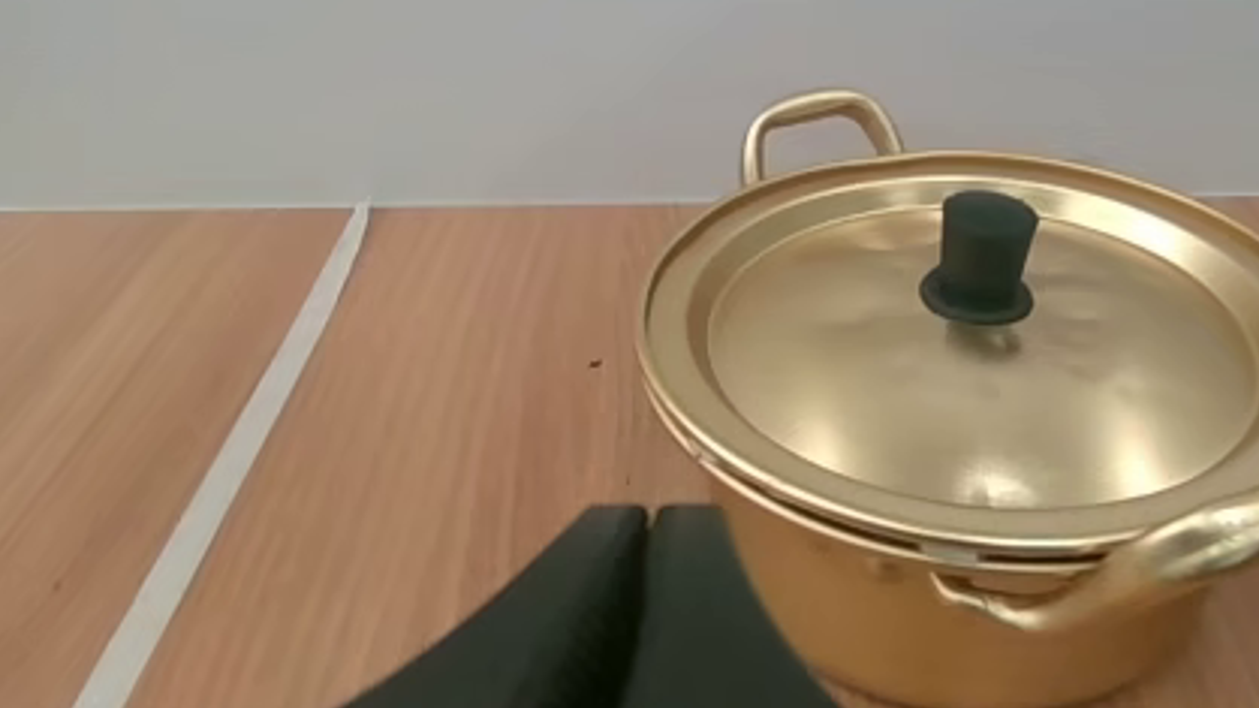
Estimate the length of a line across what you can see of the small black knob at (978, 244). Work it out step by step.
Physical span ≈ 3.2 cm
Opposite edges: (973, 323), (983, 191)
Span in pixels = √((983 − 973)² + (323 − 191)²) = 132 px
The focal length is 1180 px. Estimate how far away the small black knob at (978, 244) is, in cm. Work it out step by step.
Depth = focal length × physical span / span in pixels = 1180 × 3.2 / 132 = 28.6 cm
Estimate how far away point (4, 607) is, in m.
0.30
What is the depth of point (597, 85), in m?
0.47
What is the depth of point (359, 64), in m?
0.47
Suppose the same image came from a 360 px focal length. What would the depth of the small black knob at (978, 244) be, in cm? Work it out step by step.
Depth = focal length × physical span / span in pixels = 360 × 3.2 / 132 = 8.7 cm
